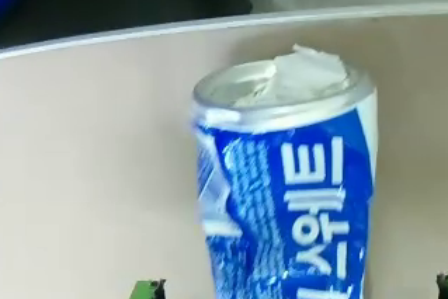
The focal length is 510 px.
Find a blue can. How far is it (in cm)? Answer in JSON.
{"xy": [287, 159], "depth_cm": 12.5}
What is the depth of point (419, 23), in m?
0.15
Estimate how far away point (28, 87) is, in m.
0.18
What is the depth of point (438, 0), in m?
0.84
